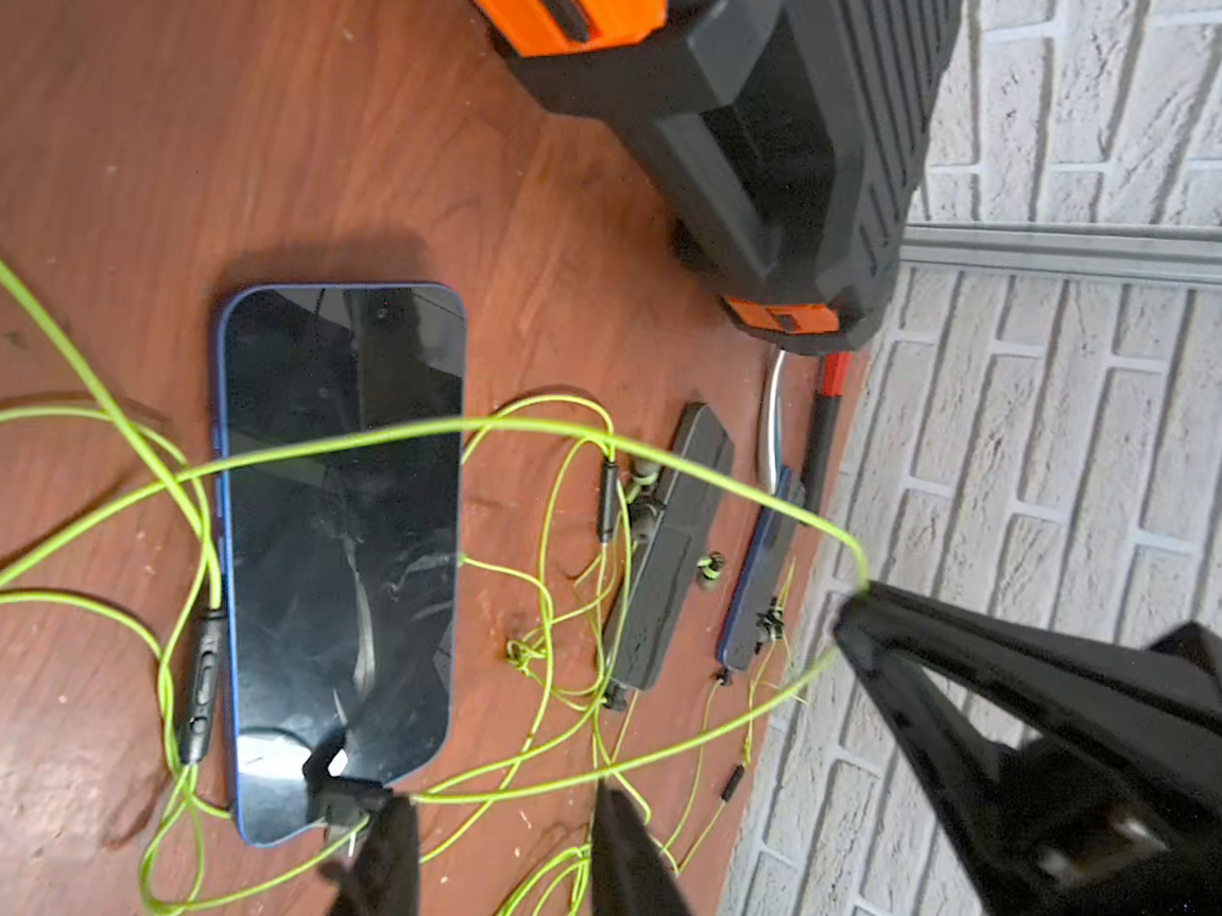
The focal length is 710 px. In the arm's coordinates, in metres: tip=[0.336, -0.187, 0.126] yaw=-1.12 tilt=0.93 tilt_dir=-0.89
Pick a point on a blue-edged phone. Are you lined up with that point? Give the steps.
Blue-edged phone: at (343, 546)
Where the gripper would land if lowered straight down: (120, 558)
Error right in the image ≈ 0.053 m
Error up in the image ≈ -0.015 m
Image right, in the arm's axes = (cos(yaw), sin(yaw)) = (cos(-1.12), sin(-1.12)) = (0.436, -0.900)
Image up, in the arm's axes = (-sin(yaw), cos(yaw)) = (0.900, 0.436)
Move = error right · image right + error up · image up = 0.053 · (0.436, -0.900) + (-0.015) · (0.900, 0.436) = (0.010, -0.054) m
New position = tip + move = (0.336, -0.187) + (0.010, -0.054) = (0.346, -0.241) m
Length of the move = √(0.010² + (-0.054)²) = 0.055 m
Lined up (within 0.02 m)? 0.055 ≥ 0.02, so no
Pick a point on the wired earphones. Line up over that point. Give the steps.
Wired earphones: at (202, 692)
Where the gripper would land if lowered straight down: (120, 558)
Error right in the image ≈ 0.013 m
Error up in the image ≈ -0.040 m
Image right, in the arm's axes = (cos(yaw), sin(yaw)) = (cos(-1.12), sin(-1.12)) = (0.436, -0.900)
Image up, in the arm's axes = (-sin(yaw), cos(yaw)) = (0.900, 0.436)
Move = error right · image right + error up · image up = 0.013 · (0.436, -0.900) + (-0.040) · (0.900, 0.436) = (-0.030, -0.029) m
New position = tip + move = (0.336, -0.187) + (-0.030, -0.029) = (0.306, -0.216) m
Length of the move = √((-0.030)² + (-0.029)²) = 0.042 m
Lined up already (within 0.02 m)? 0.042 ≥ 0.02, so no
